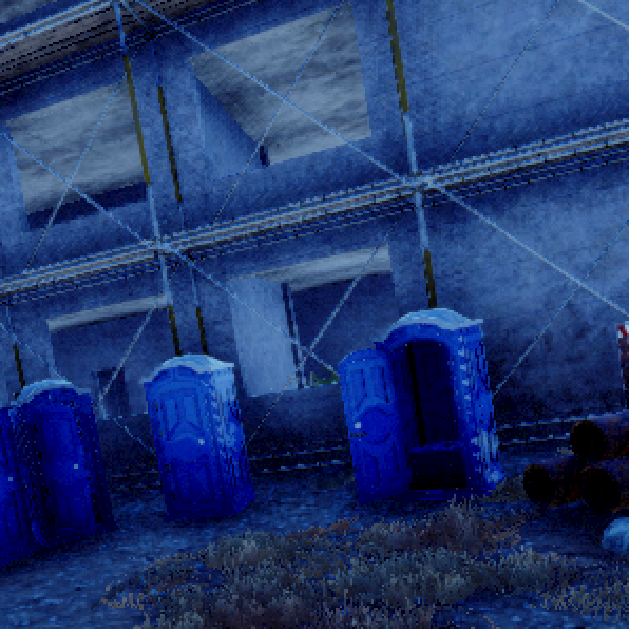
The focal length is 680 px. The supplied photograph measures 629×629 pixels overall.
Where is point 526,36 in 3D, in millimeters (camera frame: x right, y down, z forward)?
(3062, -4108, 12092)

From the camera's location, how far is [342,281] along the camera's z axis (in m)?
23.9

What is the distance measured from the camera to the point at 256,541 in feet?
25.3

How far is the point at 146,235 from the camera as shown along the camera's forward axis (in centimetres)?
1288

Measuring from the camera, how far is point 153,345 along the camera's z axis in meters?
21.2

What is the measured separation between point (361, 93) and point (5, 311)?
10.4 m

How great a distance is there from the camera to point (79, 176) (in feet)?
63.4

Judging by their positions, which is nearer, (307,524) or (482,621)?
(482,621)

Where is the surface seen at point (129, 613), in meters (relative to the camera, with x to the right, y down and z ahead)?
(-1.78, 2.90, 6.00)

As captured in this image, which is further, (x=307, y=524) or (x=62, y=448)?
(x=62, y=448)

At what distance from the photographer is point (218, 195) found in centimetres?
1271

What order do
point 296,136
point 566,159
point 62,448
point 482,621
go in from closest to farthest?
point 482,621, point 62,448, point 566,159, point 296,136

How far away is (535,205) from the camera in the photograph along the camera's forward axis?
11995mm

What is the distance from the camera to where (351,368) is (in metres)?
8.83

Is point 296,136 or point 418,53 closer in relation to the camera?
point 418,53

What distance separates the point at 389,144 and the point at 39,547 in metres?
8.65

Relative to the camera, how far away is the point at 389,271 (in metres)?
23.4

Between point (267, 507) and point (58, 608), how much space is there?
13.1 feet

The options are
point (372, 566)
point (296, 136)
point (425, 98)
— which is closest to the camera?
point (372, 566)

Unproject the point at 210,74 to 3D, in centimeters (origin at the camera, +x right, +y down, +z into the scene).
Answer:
(-234, -490, 1499)

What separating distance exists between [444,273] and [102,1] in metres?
7.13

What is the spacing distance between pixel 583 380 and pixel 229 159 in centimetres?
921

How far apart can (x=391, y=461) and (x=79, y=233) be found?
25.6 feet
